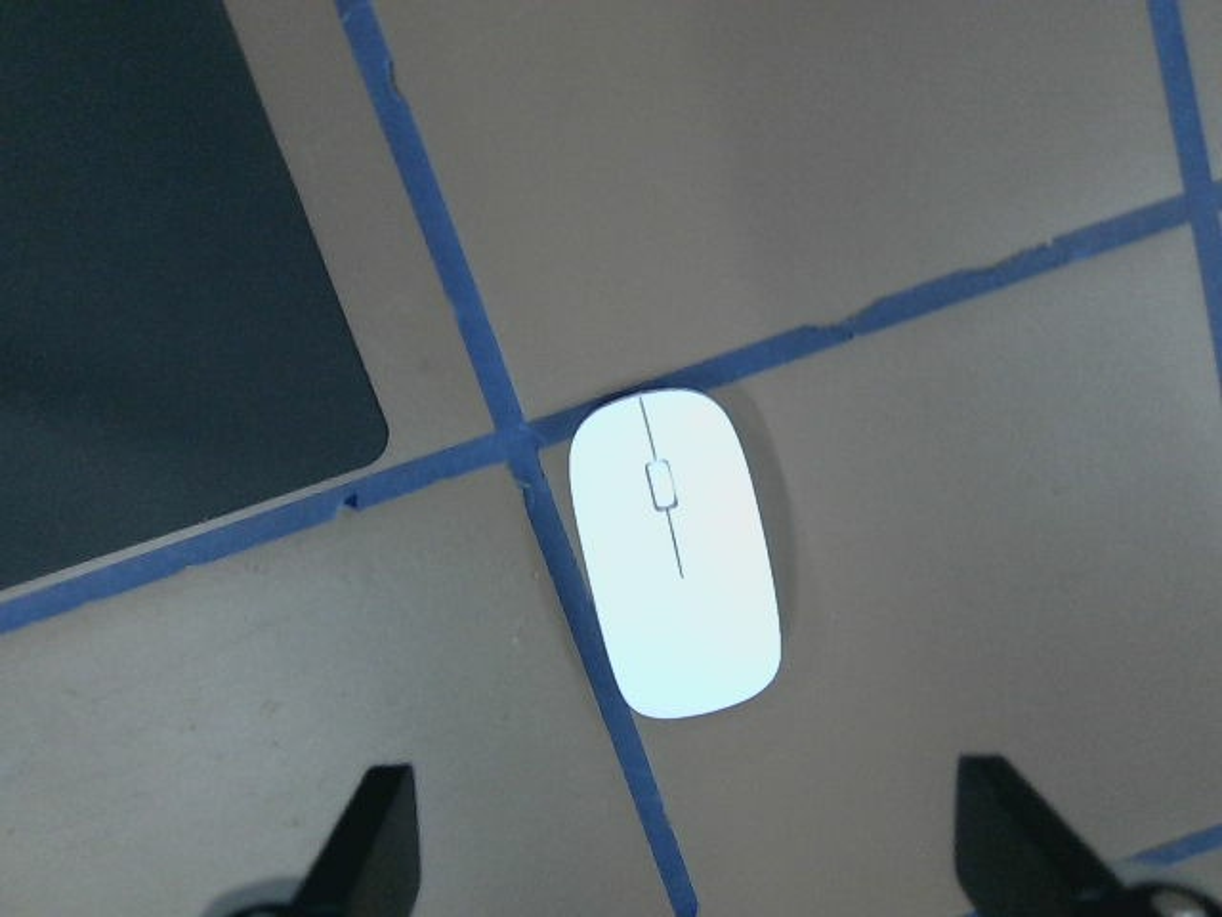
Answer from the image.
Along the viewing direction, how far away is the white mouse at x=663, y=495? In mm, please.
281 mm
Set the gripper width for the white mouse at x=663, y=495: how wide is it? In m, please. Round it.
0.06 m
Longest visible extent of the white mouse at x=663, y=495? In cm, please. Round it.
11 cm
